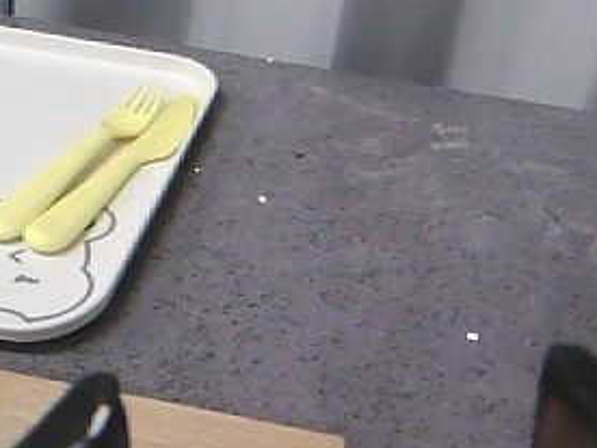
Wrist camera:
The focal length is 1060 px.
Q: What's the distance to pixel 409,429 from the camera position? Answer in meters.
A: 0.429m
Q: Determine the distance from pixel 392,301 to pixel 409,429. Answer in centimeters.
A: 8.2cm
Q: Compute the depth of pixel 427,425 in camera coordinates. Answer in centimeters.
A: 43.1cm
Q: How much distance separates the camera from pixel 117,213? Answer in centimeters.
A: 52.5cm
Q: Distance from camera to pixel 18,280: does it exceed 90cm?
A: no
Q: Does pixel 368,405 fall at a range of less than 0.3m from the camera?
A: no
